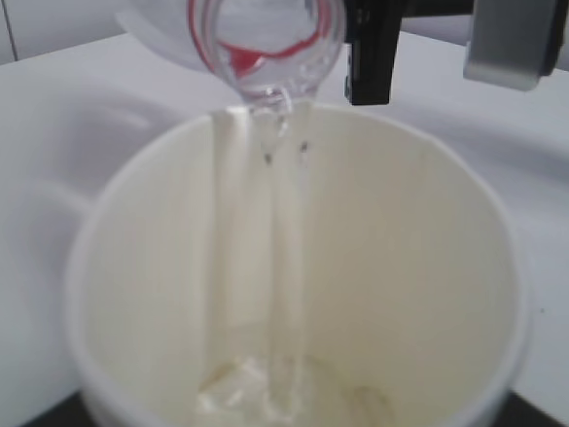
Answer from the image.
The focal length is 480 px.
Question: checking depth order, the spot at column 413, row 78 or the spot at column 548, row 169 nearer the camera?
A: the spot at column 548, row 169
B: the spot at column 413, row 78
Answer: A: the spot at column 548, row 169

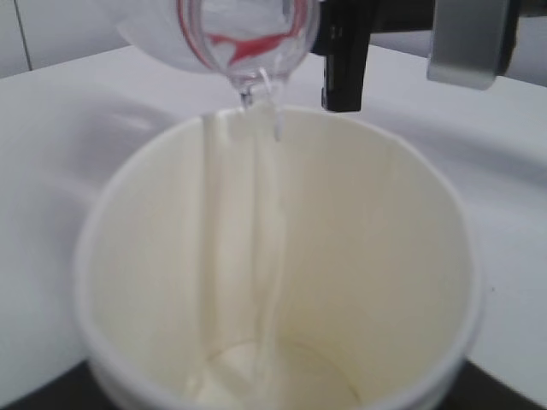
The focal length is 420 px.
Question: checking depth order, the spot at column 494, row 348 or the spot at column 69, row 16 nearer the camera?
A: the spot at column 494, row 348
B: the spot at column 69, row 16
Answer: A: the spot at column 494, row 348

